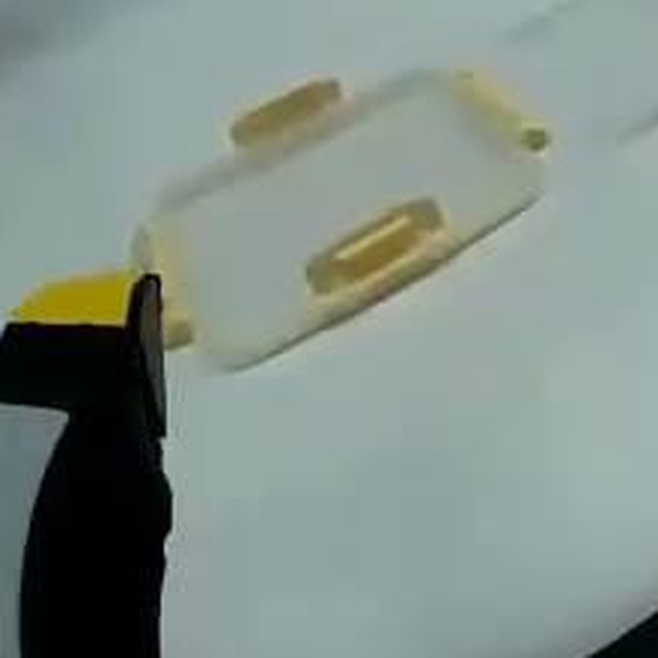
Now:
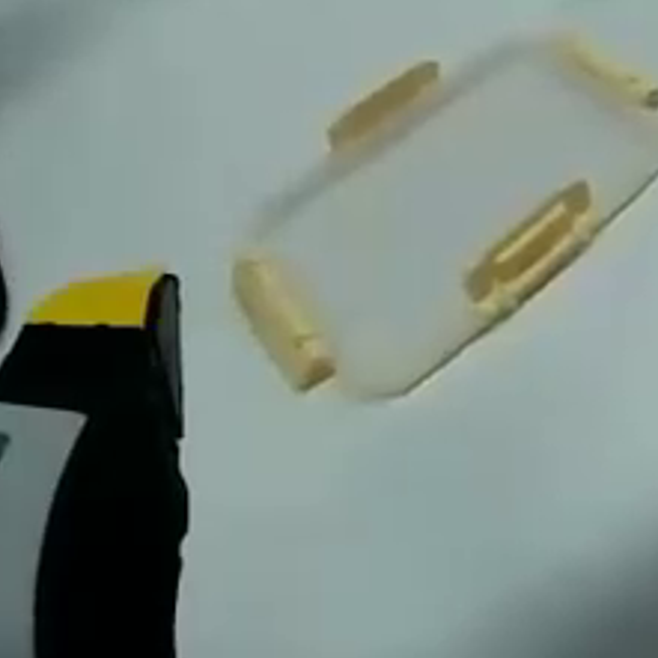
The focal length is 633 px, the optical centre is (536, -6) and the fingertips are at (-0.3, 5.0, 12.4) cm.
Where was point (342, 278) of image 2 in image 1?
[222, 260]
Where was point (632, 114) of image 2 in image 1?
[514, 152]
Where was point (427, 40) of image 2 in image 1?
[348, 64]
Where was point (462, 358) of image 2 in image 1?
[310, 344]
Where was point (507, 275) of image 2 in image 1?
[352, 274]
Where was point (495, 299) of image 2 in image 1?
[340, 294]
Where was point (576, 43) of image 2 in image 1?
[474, 80]
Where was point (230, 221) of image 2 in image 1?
[144, 199]
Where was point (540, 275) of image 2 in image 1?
[390, 280]
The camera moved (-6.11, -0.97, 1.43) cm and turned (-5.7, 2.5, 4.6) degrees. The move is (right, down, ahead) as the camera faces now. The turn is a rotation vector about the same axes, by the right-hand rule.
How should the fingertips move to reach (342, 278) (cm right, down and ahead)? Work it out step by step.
Match in image 1: (222, 260)
Lens distortion: too large to triangulate
Estimated depth ≈ 22.9 cm
Right of the camera ≈ -7.8 cm
Down from the camera ≈ 11.5 cm
From the fingertips = (right, down, depth) - fingertips = (-7.8, 11.5, 22.9) - (-0.3, 5.0, 12.4) = (-7.5, 6.5, 10.5) cm
Would closing now pinch that exact spot? no
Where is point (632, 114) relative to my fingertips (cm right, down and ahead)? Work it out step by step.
Match in image 1: (514, 152)
Lens distortion: small
Without the rotation = (514, 152) rotated by (5.7, -2.5, -4.6) degrees = (497, 89)
Disparity in x = 497 - 632 = -135 px
Pixels from centre = 497 - 536 = -39 px
Depth = (focal length · move right - pixels from centre · move ahead) / disparity = (633 · (-6.11) - (-39) · 1.43) / (-135) = (-3867.63 - (-55.77)) / (-135) = -3811.86 / (-135) = 28.2 cm
Right of the camera ≈ 4.4 cm
Down from the camera ≈ 5.5 cm
From the fingertips = (right, down, depth) - fingertips = (4.4, 5.5, 28.2) - (-0.3, 5.0, 12.4) = (4.7, 0.5, 15.8) cm
Would closing now pinch that exact spot? no
